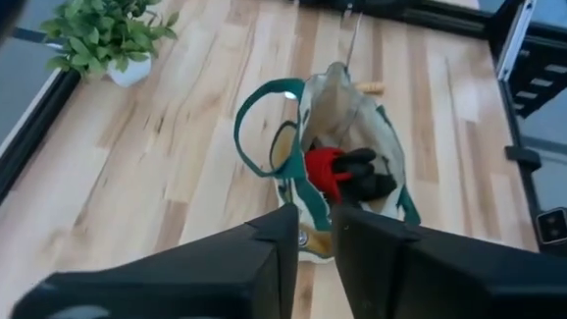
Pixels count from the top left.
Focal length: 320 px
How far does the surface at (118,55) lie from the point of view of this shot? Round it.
16 inches.
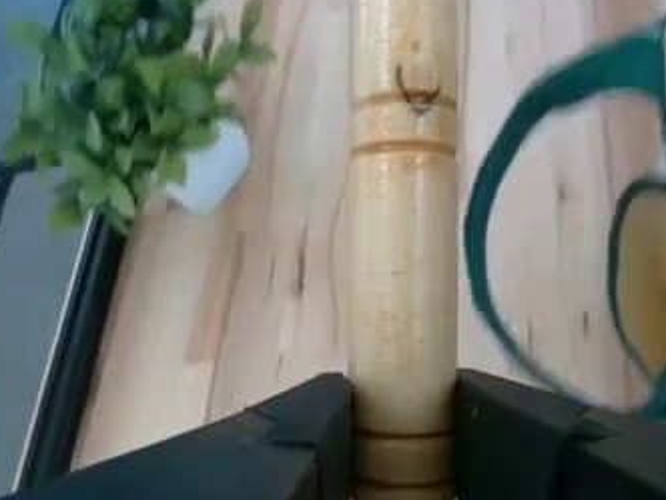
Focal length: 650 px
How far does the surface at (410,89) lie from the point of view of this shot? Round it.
4 inches.
